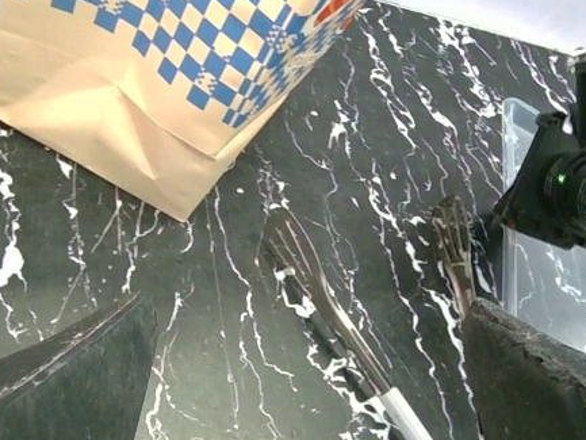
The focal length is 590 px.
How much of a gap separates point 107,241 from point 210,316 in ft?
0.268

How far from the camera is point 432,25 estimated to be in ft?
2.333

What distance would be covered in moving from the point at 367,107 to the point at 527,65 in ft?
1.026

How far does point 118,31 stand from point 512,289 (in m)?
0.383

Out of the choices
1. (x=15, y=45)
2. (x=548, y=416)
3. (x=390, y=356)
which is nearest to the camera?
(x=548, y=416)

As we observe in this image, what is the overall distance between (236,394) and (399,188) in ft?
0.825

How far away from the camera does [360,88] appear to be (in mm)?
580

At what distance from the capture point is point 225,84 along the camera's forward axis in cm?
32.1

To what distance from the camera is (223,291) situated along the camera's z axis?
0.396m

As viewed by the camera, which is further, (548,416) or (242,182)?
(242,182)

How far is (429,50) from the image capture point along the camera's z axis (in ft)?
2.209

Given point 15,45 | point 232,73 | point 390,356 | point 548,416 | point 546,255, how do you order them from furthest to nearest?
1. point 546,255
2. point 390,356
3. point 15,45
4. point 232,73
5. point 548,416

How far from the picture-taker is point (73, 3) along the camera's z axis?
1.077 ft

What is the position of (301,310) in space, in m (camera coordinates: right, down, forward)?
(0.006, 0.064, 0.412)

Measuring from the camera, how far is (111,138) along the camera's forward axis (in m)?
0.375

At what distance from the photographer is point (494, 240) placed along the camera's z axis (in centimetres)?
54.1

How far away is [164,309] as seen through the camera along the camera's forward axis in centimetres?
37.2

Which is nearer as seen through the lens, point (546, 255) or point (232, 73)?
point (232, 73)

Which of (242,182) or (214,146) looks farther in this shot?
(242,182)

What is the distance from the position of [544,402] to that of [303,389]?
30.0cm

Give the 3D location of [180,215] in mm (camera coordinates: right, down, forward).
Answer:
(-77, -2, 407)

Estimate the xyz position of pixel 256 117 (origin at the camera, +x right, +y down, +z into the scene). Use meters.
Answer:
(-0.022, -0.063, 0.366)

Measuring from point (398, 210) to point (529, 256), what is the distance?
0.148 metres
